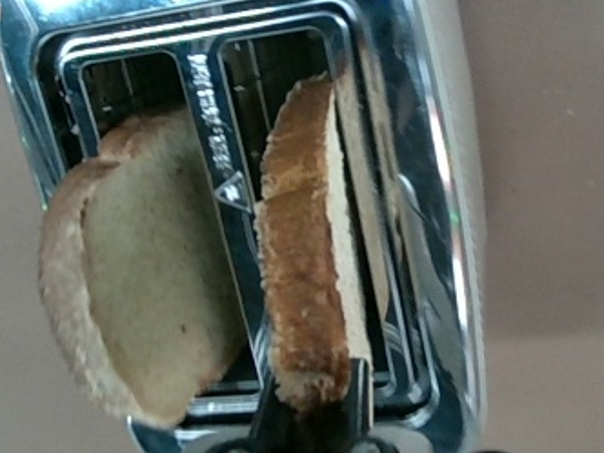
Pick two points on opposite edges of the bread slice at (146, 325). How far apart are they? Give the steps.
Real size ≈ 10.1 cm
Edge pixels: (102, 144), (171, 425)
Apparent size = √((171 - 102)² + (425 - 144)²) = 289 px
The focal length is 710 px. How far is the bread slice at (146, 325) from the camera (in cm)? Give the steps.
Distance from the camera = focal length · real size / apparent size = 710 · 10.1 / 289 = 24.8 cm
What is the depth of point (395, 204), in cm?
24.0
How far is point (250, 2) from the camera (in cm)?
22.4
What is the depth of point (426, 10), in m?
0.228
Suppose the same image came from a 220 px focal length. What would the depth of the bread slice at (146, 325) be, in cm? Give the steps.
Distance from the camera = focal length · real size / apparent size = 220 · 10.1 / 289 = 7.7 cm
